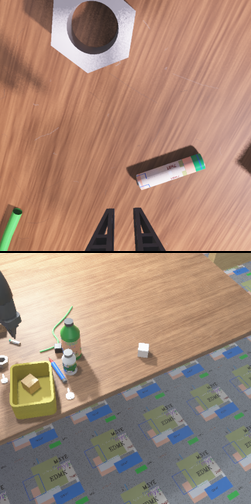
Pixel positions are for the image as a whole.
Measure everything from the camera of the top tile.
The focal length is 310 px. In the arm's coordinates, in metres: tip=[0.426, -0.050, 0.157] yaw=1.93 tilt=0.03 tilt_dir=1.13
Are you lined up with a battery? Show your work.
Battery: pixel (170, 171)
Spot straight below the gripper: (120, 148)
Offset right in the image: about 0.031 m
Offset up in the image: about -0.014 m
Image right, in the arm's axes = (cos(yaw), sin(yaw)) = (cos(1.93), sin(1.93)) = (-0.352, 0.936)
Image up, in the arm's axes = (-sin(yaw), cos(yaw)) = (-0.936, -0.352)
Move = offset right * image right + offset up * image up = 0.031 * (-0.352, 0.936) + (-0.014) * (-0.936, -0.352) = (0.002, 0.034) m
New position = tip + move = (0.426, -0.050) + (0.002, 0.034) = (0.428, -0.016) m
Length of the move = sqrt(0.002^2 + 0.034^2) = 0.034 m
Lined up (within 0.02 m)? 0.034 >= 0.02, so no
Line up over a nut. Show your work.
Nut: pixel (85, 52)
Spot straight below the gripper: (120, 148)
Offset right in the image: about -0.017 m
Offset up in the image: about 0.064 m
Image right, in the arm's axes = (cos(yaw), sin(yaw)) = (cos(1.93), sin(1.93)) = (-0.352, 0.936)
Image up, in the arm's axes = (-sin(yaw), cos(yaw)) = (-0.936, -0.352)
Move = offset right * image right + offset up * image up = -0.017 * (-0.352, 0.936) + 0.064 * (-0.936, -0.352) = (-0.054, -0.038) m
New position = tip + move = (0.426, -0.050) + (-0.054, -0.038) = (0.372, -0.088) m
Length of the move = sqrt((-0.054)^2 + (-0.038)^2) = 0.066 m
Already lined up (within 0.02 m)? 0.066 >= 0.02, so no
